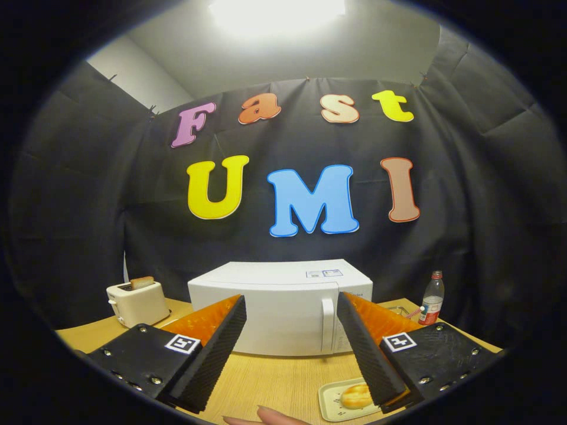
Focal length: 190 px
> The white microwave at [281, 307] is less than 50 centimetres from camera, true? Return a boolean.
true
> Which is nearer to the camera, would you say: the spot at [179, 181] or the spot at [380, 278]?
the spot at [380, 278]
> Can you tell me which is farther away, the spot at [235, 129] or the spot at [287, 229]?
the spot at [235, 129]
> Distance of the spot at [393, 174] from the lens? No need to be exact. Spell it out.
sixty-eight centimetres
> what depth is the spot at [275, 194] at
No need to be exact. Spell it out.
seventy-five centimetres
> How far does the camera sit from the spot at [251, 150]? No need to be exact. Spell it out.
eighty-two centimetres
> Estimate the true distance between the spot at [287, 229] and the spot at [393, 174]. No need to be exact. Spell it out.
fifty centimetres
